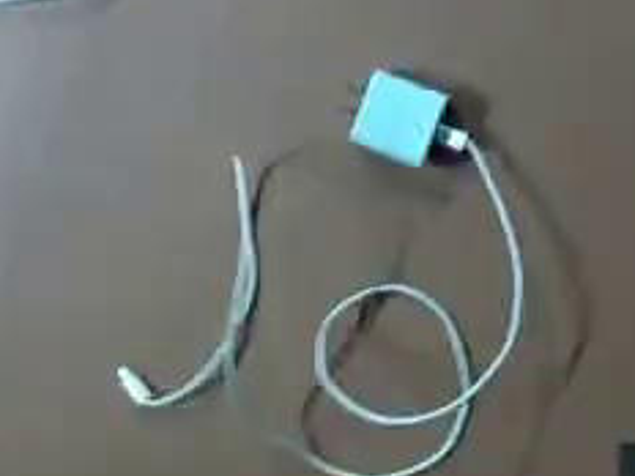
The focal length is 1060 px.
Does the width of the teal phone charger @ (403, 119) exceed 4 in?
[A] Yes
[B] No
[B] No
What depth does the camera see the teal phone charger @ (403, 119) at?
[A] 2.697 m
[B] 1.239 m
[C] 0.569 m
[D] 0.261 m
[C] 0.569 m
